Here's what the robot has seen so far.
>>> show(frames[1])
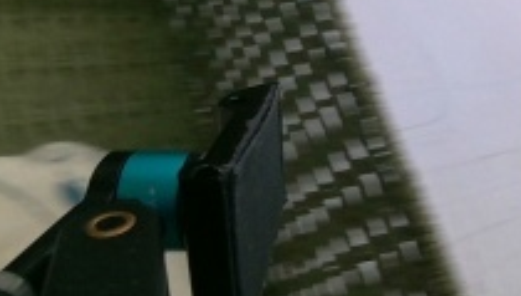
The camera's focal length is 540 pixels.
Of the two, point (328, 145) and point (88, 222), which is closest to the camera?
Comparing point (328, 145) with point (88, 222), the nearer to the camera is point (88, 222).
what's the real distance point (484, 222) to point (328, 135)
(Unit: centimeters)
The real-world distance between point (484, 222) and point (328, 135) is approximately 21.1 cm.
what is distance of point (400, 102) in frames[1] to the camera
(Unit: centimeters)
The camera is separated from point (400, 102) in frames[1] by 36.4 cm.
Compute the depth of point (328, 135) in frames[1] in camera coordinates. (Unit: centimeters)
From where the picture was taken, point (328, 135) in frames[1] is about 19.6 cm away.
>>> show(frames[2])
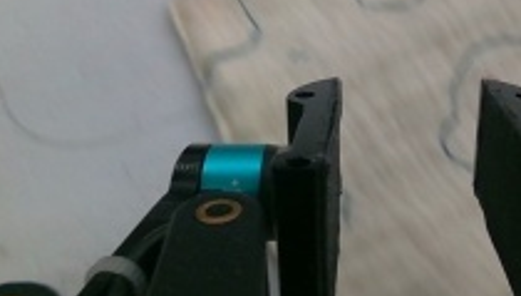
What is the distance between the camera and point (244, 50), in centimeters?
Measured from the camera, point (244, 50) is 17.2 cm away.
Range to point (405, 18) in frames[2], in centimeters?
Point (405, 18) in frames[2] is at a depth of 17.5 cm.
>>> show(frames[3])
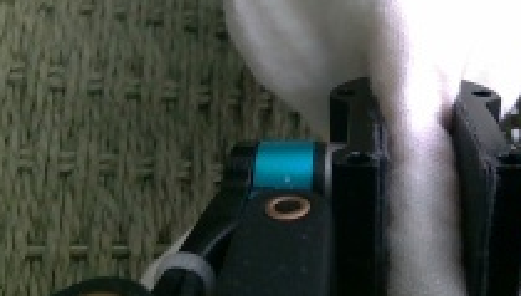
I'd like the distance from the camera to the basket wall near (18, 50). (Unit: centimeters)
The picture puts the basket wall near (18, 50) at a depth of 16.6 cm.
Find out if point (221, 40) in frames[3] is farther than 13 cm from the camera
Yep.
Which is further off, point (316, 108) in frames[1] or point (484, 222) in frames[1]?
Ranking point (316, 108) in frames[1] and point (484, 222) in frames[1] by depth, the farther comes out as point (484, 222) in frames[1].
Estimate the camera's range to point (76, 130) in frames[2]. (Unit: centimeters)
From the lens, point (76, 130) in frames[2] is about 16.2 cm away.
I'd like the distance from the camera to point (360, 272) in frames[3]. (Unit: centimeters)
From where the picture was taken, point (360, 272) in frames[3] is about 8.2 cm away.
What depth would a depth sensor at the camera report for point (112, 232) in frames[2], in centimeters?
Relative to the camera, point (112, 232) in frames[2] sits at a depth of 14.6 cm.
